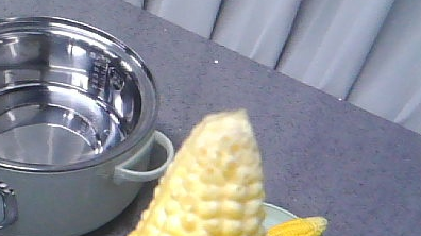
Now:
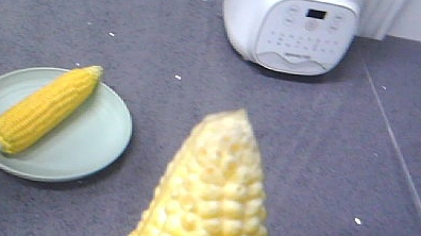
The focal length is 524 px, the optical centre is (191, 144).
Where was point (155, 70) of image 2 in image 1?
[381, 229]
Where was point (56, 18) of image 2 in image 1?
[282, 137]
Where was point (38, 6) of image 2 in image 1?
[266, 119]
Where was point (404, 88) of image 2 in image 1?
out of view
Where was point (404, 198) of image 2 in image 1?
out of view
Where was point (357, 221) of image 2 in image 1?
out of view
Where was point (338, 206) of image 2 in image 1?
out of view
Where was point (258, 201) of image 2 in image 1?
moved
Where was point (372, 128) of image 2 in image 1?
out of view
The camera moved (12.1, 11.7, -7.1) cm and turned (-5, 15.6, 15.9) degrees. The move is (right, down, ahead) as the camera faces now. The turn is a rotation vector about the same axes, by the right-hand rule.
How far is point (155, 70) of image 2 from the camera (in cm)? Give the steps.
In image 1: (381, 229)
Lens distortion: small
With the camera's turn undone = (381, 229) rotated by (5, -15.6, -15.9) degrees = (240, 147)
Disparity in x = 240 − 155 = 85 px
Pixels from centre = 240 − 191 = 49 px
Depth = (focal length × move right − pixels from centre × move ahead) / disparity = (524 × 12.1 − 49 × (-7.1)) / 85 = (6340.4 − (-347.9)) / 85 = 6688.3 / 85 = 78.7 cm
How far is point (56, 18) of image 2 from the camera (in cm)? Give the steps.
In image 1: (282, 137)
Lens distortion: small
With the camera's turn undone = (282, 137) rotated by (5, -15.6, -15.9) degrees = (128, 87)
Disparity in x = 128 − 56 = 72 px
Pixels from centre = 128 − 191 = -63 px
Depth = (focal length × move right − pixels from centre × move ahead) / disparity = (524 × 12.1 − (-63) × (-7.1)) / 72 = (6340.4 − 447.3) / 72 = 5893.1 / 72 = 81.8 cm
